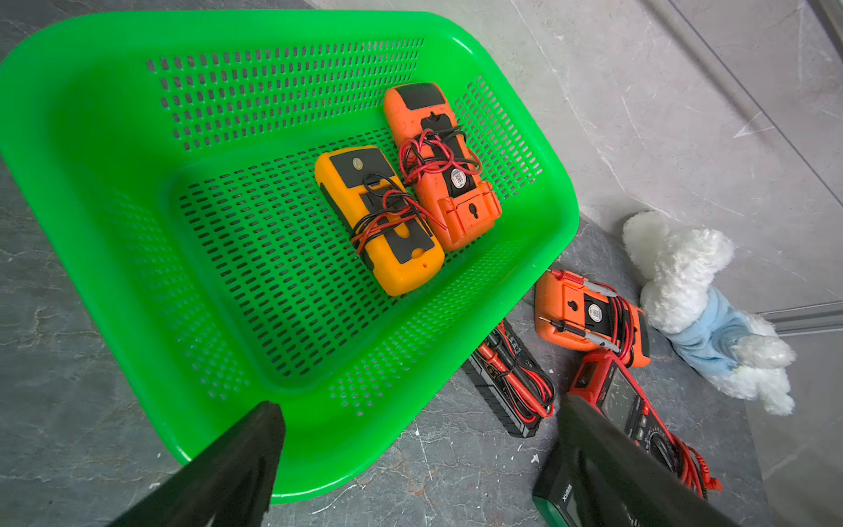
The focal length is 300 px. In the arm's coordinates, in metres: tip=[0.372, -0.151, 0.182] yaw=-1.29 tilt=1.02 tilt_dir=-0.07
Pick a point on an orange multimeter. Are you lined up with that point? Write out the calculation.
Orange multimeter: pixel (440, 164)
Where the gripper would land if lowered vertically: (342, 414)
Offset right in the picture ≈ 0.075 m
Offset up in the picture ≈ 0.206 m
Picture right, in the arm's axes = (cos(yaw), sin(yaw)) = (cos(-1.29), sin(-1.29)) = (0.277, -0.961)
Picture up, in the arm's axes = (-sin(yaw), cos(yaw)) = (0.961, 0.277)
Move = offset right × picture right + offset up × picture up = 0.075 × (0.277, -0.961) + 0.206 × (0.961, 0.277) = (0.219, -0.015) m
Goal = tip + move = (0.372, -0.151) + (0.219, -0.015) = (0.591, -0.166) m
Length of the move = √(0.219² + (-0.015)²) = 0.220 m
Lined up (within 0.02 m)? 0.220 ≥ 0.02, so no
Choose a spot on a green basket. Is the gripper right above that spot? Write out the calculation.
Green basket: pixel (136, 182)
Where the gripper would land if lowered vertically: (342, 414)
Offset right in the picture ≈ -0.144 m
Offset up in the picture ≈ 0.131 m
Picture right, in the arm's axes = (cos(yaw), sin(yaw)) = (cos(-1.29), sin(-1.29)) = (0.277, -0.961)
Picture up, in the arm's axes = (-sin(yaw), cos(yaw)) = (0.961, 0.277)
Move = offset right × picture right + offset up × picture up = -0.144 × (0.277, -0.961) + 0.131 × (0.961, 0.277) = (0.086, 0.175) m
Goal = tip + move = (0.372, -0.151) + (0.086, 0.175) = (0.458, 0.024) m
Length of the move = √(0.086² + 0.175²) = 0.195 m
Lined up (within 0.02 m)? 0.195 ≥ 0.02, so no
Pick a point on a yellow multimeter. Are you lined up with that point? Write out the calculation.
Yellow multimeter: pixel (379, 218)
Where the gripper would land if lowered vertically: (342, 414)
Offset right in the picture ≈ 0.018 m
Offset up in the picture ≈ 0.136 m
Picture right, in the arm's axes = (cos(yaw), sin(yaw)) = (cos(-1.29), sin(-1.29)) = (0.277, -0.961)
Picture up, in the arm's axes = (-sin(yaw), cos(yaw)) = (0.961, 0.277)
Move = offset right × picture right + offset up × picture up = 0.018 × (0.277, -0.961) + 0.136 × (0.961, 0.277) = (0.136, 0.020) m
Goal = tip + move = (0.372, -0.151) + (0.136, 0.020) = (0.508, -0.131) m
Length of the move = √(0.136² + 0.020²) = 0.137 m
Lined up (within 0.02 m)? 0.137 ≥ 0.02, so no
